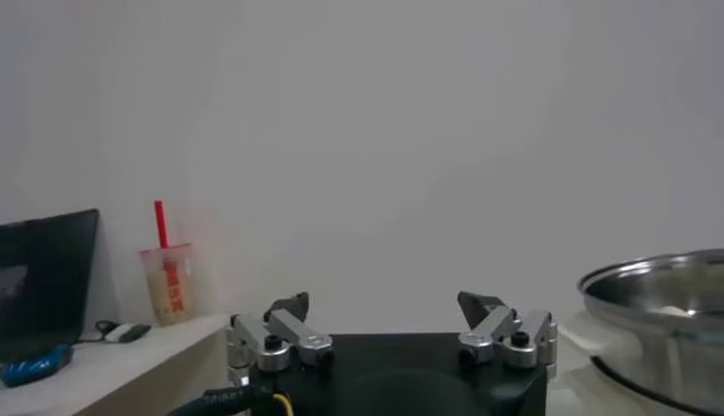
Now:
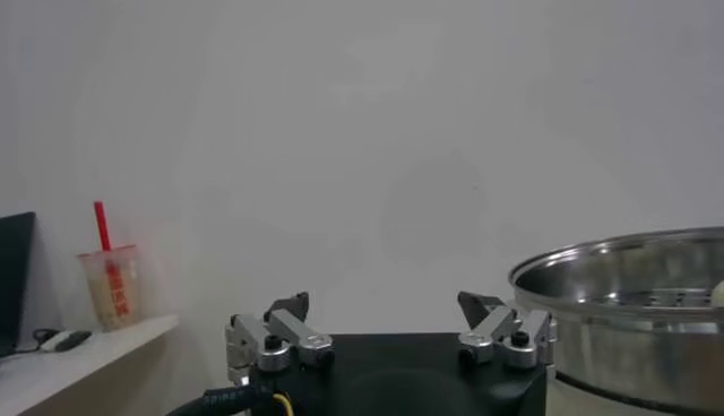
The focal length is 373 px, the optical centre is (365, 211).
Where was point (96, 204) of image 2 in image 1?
[156, 203]
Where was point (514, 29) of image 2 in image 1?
[575, 36]
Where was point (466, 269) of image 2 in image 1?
[520, 279]
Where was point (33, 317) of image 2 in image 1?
[94, 309]
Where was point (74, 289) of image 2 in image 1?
[132, 284]
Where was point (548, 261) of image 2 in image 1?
[620, 272]
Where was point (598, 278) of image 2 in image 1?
[675, 292]
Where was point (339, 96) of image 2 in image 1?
[394, 102]
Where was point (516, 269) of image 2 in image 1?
[586, 279]
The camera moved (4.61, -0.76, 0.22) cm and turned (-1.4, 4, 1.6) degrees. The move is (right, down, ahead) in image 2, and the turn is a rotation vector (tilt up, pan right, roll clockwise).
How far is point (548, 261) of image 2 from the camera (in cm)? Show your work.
Same point in image 1: (620, 272)
Lens distortion: small
Without the rotation = (620, 272) rotated by (1.4, -4, -1.6) degrees = (584, 254)
Shift in x = 584 - 548 = 36 px
Pixels from centre = 584 - 365 = 219 px
Depth = (focal length * move right - pixels from centre * move ahead) / shift = (373 * 4.61 - 219 * 0.22) / 36 = (1719.53 - 48.18) / 36 = 1671.35 / 36 = 46.4 cm
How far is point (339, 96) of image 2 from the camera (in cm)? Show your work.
Same point in image 1: (394, 102)
Lens distortion: small
Without the rotation = (394, 102) rotated by (1.4, -4, -1.6) degrees = (365, 92)
Shift in x = 365 - 339 = 26 px
Pixels from centre = 365 - 365 = 0 px
Depth = (focal length * move right - pixels from centre * move ahead) / shift = (373 * 4.61 - 0 * 0.22) / 26 = (1719.53 - 0) / 26 = 1719.53 / 26 = 66.1 cm
